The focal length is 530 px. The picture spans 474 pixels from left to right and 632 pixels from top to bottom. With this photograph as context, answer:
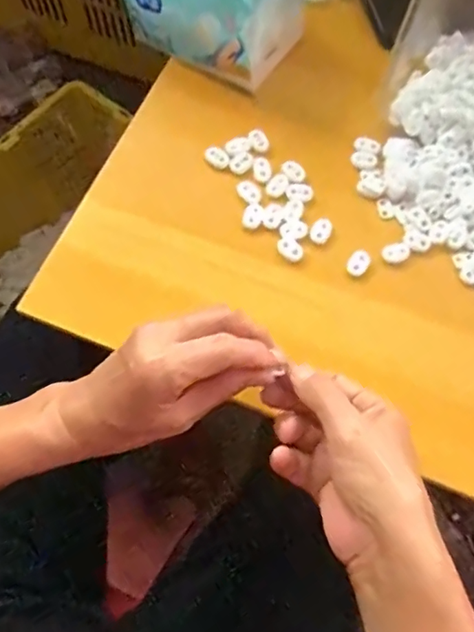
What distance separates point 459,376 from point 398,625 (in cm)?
19.7

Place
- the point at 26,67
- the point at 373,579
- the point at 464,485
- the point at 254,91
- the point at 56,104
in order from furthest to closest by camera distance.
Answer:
the point at 26,67, the point at 56,104, the point at 254,91, the point at 464,485, the point at 373,579

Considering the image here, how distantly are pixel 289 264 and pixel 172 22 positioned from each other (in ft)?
0.801

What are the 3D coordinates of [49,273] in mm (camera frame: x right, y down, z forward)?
(-147, -33, 421)

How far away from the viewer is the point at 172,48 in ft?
1.635

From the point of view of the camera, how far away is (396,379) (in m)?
0.407

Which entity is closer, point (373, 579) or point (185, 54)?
point (373, 579)

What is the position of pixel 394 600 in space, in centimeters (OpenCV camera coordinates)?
(8.0, 14.5, 26.2)

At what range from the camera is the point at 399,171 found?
0.452 m

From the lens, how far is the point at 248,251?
17.18 inches

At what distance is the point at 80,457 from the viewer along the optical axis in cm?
33.5

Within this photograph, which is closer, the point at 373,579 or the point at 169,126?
the point at 373,579

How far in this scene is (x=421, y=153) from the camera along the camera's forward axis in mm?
454

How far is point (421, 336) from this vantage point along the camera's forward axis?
41.0cm

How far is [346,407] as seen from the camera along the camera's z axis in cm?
29.9

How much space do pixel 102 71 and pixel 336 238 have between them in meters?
0.931

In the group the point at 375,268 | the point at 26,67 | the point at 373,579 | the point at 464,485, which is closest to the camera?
the point at 373,579

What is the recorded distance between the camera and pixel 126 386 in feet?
1.030

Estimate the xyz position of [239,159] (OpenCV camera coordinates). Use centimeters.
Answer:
(0.3, -13.4, 45.7)

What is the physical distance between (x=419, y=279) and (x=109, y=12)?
0.904 metres

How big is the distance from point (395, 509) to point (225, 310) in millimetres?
147

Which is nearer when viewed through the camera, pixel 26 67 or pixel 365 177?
pixel 365 177

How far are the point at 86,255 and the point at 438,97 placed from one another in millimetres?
331
